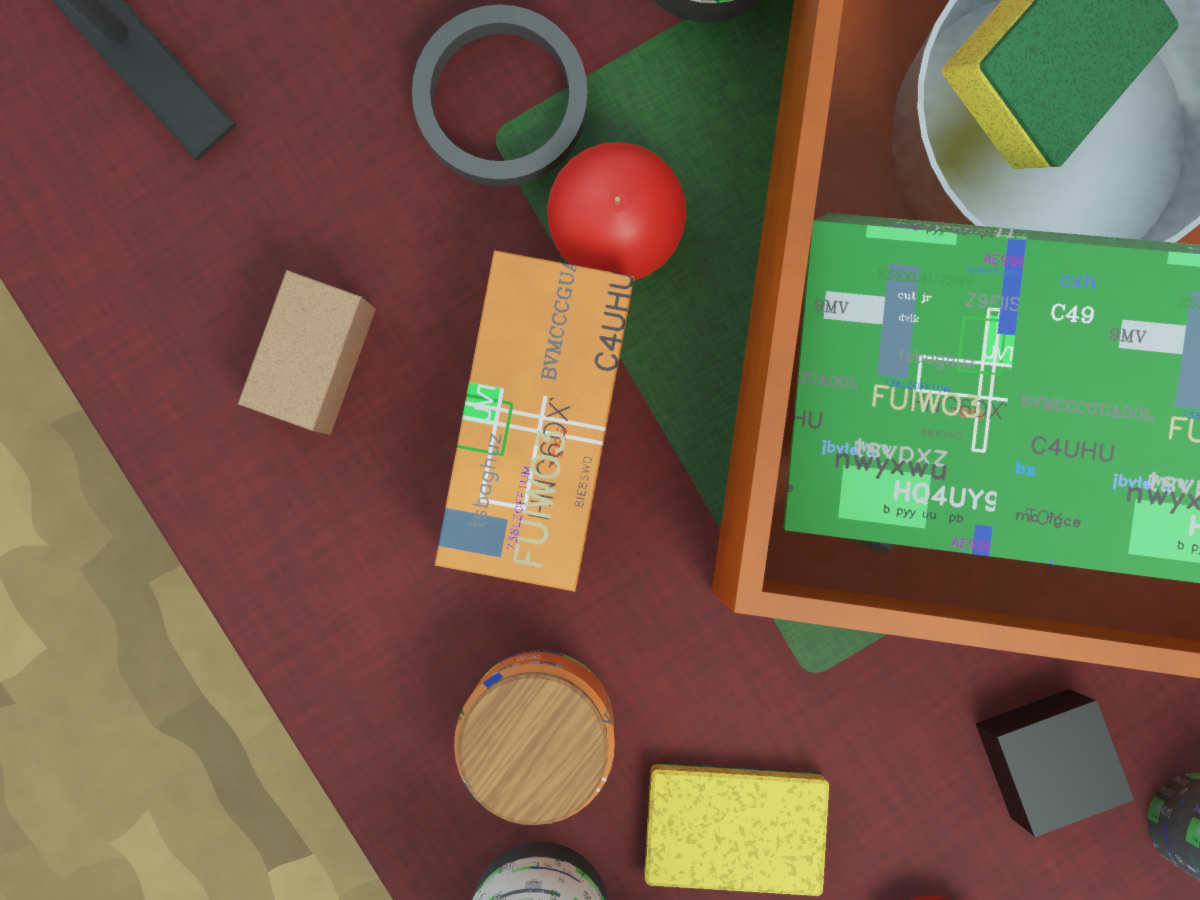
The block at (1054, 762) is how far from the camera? 93.5 centimeters.
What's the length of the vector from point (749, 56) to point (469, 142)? 16.4 centimeters.
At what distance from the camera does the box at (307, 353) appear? 93.3 centimeters.
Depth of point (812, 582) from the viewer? 99.0 centimeters.
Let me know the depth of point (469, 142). 99.9 centimeters.
